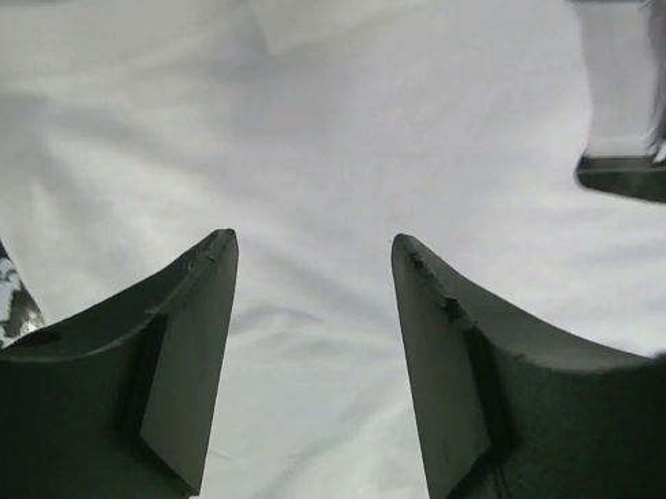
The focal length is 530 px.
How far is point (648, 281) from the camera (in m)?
0.26
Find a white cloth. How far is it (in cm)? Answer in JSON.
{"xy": [131, 117], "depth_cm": 18.0}
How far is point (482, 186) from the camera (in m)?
0.22
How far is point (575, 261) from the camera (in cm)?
24.4
